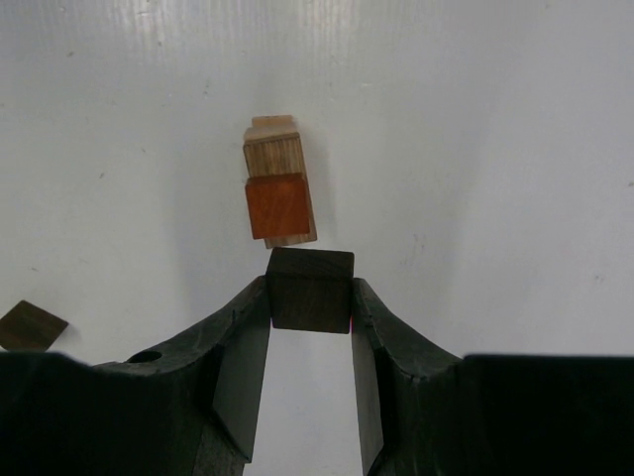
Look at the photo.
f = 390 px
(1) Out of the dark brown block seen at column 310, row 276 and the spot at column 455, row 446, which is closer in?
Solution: the spot at column 455, row 446
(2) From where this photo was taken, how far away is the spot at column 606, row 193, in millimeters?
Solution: about 296mm
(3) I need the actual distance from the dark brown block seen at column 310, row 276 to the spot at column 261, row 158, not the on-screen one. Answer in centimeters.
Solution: about 9.1cm
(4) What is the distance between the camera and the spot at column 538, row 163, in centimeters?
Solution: about 28.0cm
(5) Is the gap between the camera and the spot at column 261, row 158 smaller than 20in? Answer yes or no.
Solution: yes
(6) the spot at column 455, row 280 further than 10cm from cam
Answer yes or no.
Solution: yes
